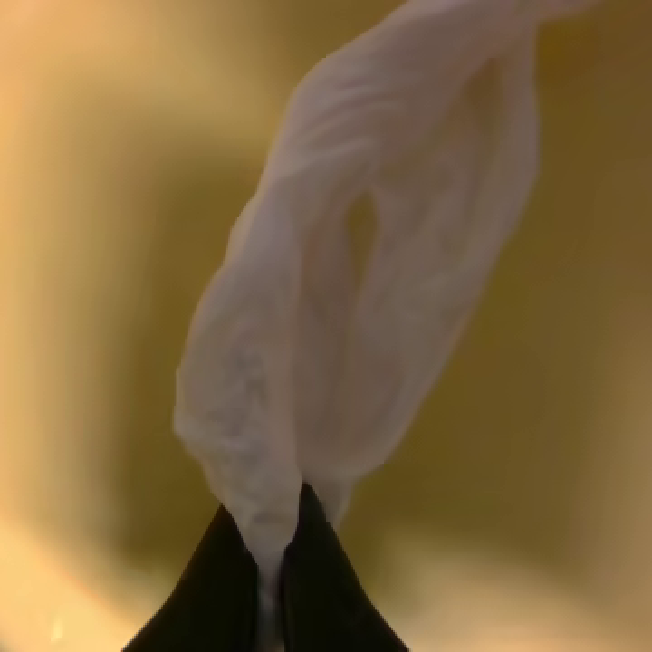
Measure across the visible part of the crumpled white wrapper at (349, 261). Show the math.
Real size: about 4.0 cm
Endpoints: (244, 214), (469, 316)
Size in the image = sqrt((469 - 244)^2 + (316 - 214)^2) = 247 px
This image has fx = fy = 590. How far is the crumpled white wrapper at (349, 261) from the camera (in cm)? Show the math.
Depth = focal length * real size / size in the image = 590 * 4.0 / 247 = 9.6 cm
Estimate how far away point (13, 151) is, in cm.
10.2
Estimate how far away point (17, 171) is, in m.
0.103
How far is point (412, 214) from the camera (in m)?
0.093
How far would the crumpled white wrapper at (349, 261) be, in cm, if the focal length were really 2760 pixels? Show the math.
Depth = focal length * real size / size in the image = 2760 * 4.0 / 247 = 44.7 cm
